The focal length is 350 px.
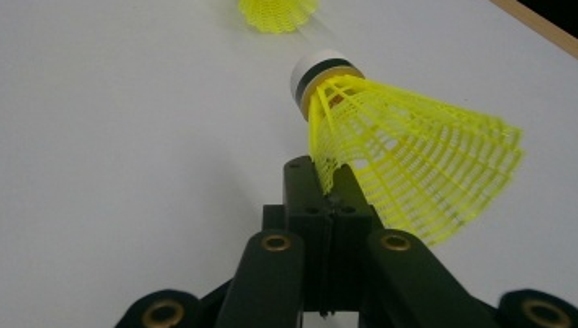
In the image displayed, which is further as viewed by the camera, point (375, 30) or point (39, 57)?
point (375, 30)

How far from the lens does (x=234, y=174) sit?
0.19 m

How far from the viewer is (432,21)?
33.4 centimetres

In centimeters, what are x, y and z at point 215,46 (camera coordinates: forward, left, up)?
(25.3, 5.3, 8.5)

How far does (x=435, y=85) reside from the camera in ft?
0.90

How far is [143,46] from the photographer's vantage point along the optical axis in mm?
239

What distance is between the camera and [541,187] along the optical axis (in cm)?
22.9

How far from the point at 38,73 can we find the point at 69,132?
53mm

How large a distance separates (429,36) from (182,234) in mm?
274

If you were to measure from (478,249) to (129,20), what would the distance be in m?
0.27

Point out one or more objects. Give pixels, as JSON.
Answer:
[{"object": "mesh skirt", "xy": [403, 158]}]

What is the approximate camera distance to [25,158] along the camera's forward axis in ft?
0.57

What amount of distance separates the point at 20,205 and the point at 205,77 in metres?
0.13

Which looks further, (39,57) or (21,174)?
(39,57)

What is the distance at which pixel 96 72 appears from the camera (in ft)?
0.71

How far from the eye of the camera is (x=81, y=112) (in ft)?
0.65

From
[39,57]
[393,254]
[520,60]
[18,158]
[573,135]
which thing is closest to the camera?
[393,254]

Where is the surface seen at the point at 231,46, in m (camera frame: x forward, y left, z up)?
(0.256, 0.042, 0.086)
